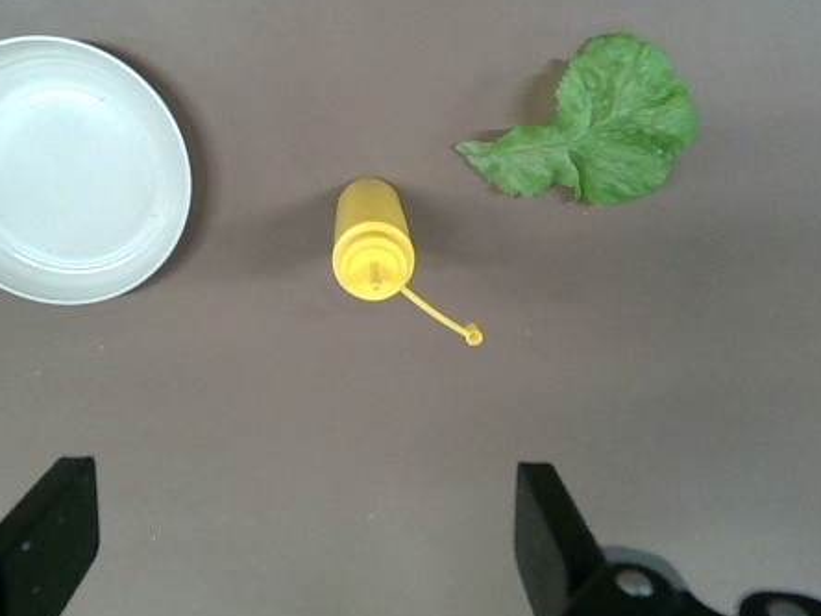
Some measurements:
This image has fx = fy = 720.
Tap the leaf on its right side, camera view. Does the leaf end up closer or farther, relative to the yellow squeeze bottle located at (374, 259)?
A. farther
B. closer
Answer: B
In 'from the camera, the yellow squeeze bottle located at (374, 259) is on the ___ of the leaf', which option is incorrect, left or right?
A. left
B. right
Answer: B
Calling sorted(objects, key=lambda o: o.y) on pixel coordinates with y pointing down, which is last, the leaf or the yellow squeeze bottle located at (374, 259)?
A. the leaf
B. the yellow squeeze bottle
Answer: B
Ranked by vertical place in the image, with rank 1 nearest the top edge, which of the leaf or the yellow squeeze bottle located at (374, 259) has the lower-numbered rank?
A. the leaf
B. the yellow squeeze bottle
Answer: A
